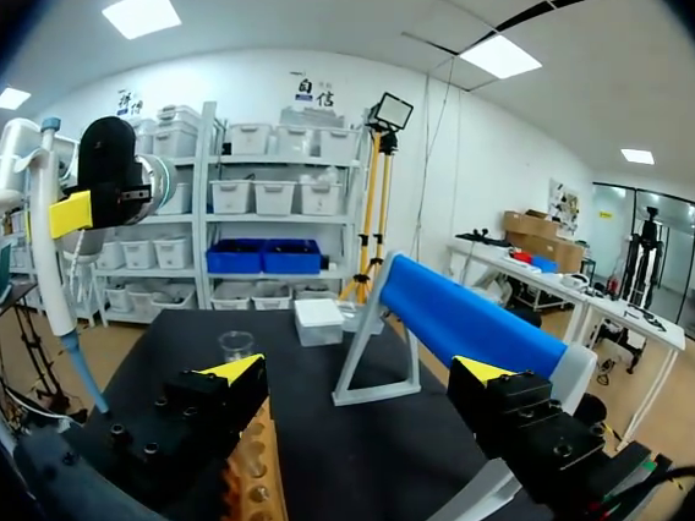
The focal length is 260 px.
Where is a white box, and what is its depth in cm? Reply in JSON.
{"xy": [318, 316], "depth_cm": 60.1}
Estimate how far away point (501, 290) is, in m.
2.594
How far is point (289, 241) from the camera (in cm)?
223.4
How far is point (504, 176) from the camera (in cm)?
283.9
